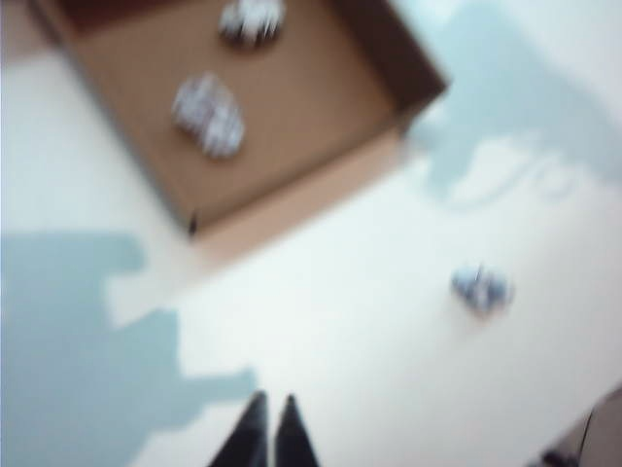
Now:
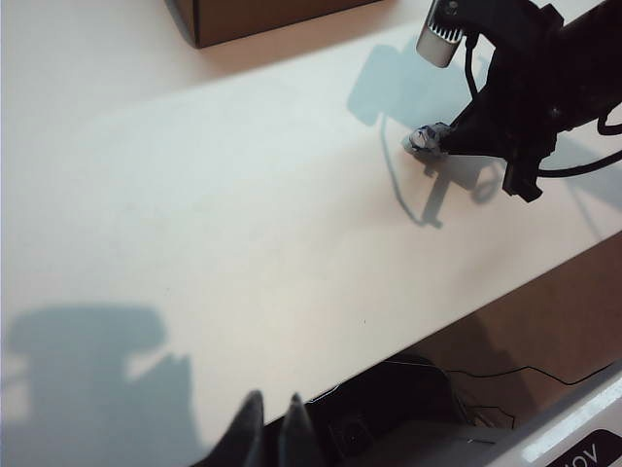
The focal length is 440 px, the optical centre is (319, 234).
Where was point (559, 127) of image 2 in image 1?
moved
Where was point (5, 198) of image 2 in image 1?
out of view
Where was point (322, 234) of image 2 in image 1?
[351, 451]
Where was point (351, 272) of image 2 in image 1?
out of view
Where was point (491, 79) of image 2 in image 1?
moved
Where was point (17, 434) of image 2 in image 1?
out of view
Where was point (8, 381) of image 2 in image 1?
out of view
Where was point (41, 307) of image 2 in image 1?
out of view
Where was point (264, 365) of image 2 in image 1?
out of view
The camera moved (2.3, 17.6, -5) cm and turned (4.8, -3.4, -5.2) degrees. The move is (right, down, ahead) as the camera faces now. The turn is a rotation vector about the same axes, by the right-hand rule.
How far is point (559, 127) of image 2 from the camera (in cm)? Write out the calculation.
Same point in image 1: it moved, so can't triangulate
Depth by eye ≈ 28.2 cm
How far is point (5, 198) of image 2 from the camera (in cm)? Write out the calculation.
Same point in image 1: out of view, so can't triangulate
Depth by eye ≈ 29.2 cm
